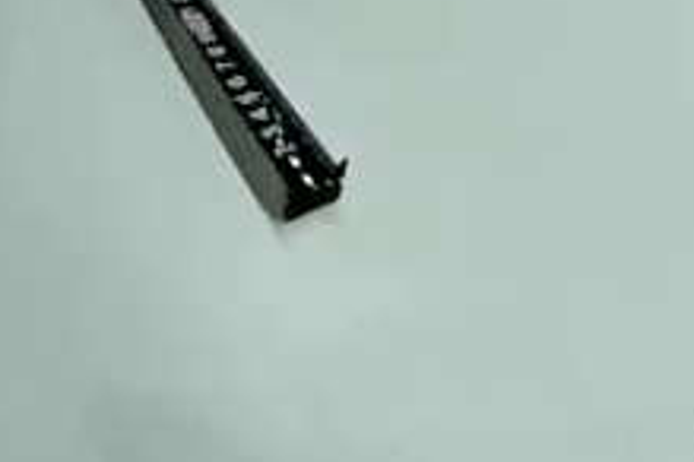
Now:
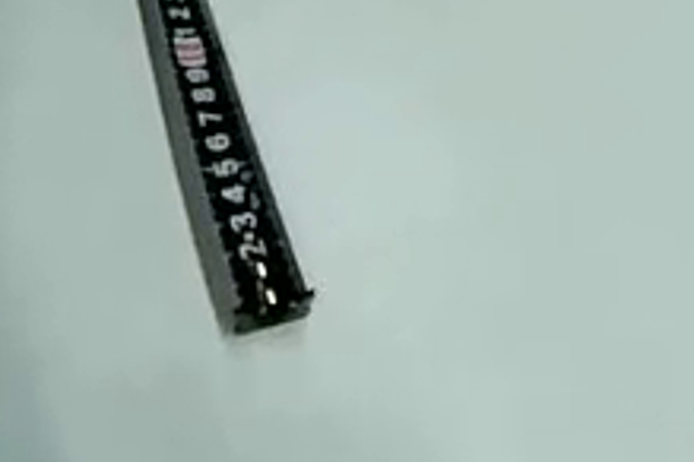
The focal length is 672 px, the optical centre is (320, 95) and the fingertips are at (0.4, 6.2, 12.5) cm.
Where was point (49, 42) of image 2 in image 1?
[69, 41]
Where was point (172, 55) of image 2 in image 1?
[185, 29]
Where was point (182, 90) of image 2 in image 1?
[201, 52]
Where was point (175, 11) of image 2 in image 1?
out of view
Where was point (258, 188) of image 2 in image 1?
[283, 122]
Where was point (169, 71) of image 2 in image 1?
[186, 42]
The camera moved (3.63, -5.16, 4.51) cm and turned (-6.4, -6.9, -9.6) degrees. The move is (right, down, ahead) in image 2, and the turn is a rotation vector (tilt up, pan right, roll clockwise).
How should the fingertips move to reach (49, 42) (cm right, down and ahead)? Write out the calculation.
Match in image 1: (69, 41)
Lens distortion: significant, but it mostly cancels in the depth
Corrected for the turn = (69, 41) rotated by (6.4, 6.9, 9.6) degrees = (172, -66)
Parallax in x = 172 - 49 = 123 px
Pixels from centre = 172 - 320 = -148 px
Depth = (focal length * move right - pixels from centre * move ahead) / parallax = (672 * 3.63 - (-148) * 4.51) / 123 = (2439.36 - (-667.48)) / 123 = 3106.84 / 123 = 25.3 cm
Right of the camera ~ -10.8 cm
Down from the camera ~ -2.1 cm
From the fingertips = (right, down, depth) - fingertips = (-10.8, -2.1, 25.3) - (0.4, 6.2, 12.5) = (-11.2, -8.3, 12.8) cm
Would closing now pinch that exact spot? no
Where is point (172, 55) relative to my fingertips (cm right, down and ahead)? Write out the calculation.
Match in image 1: (185, 29)
Lens distortion: small
Corrected for the turn = (185, 29) rotated by (6.4, 6.9, 9.6) degrees = (285, -61)
Parallax in y = -61 - 55 = -116 px
Pixels from centre = -61 - 95 = -156 px
Depth = (focal length * move down - pixels from centre * move ahead) / parallax = (672 * (-5.16) - (-156) * 4.51) / (-116) = (-3467.52 - (-703.56)) / (-116) = -2763.96 / (-116) = 23.8 cm
Right of the camera = (x - centre x) * depth / focal length = (172 - 320) * 23.8 / 672 = -5.2 cm
Down from the camera = (y - centre y) * depth / focal length = (55 - 95) * 23.8 / 672 = -1.4 cm
From the fingertips = (right, down, depth) - fingertips = (-5.2, -1.4, 23.8) - (0.4, 6.2, 12.5) = (-5.6, -7.6, 11.3) cm
Would closing now pinch that exact spot? no
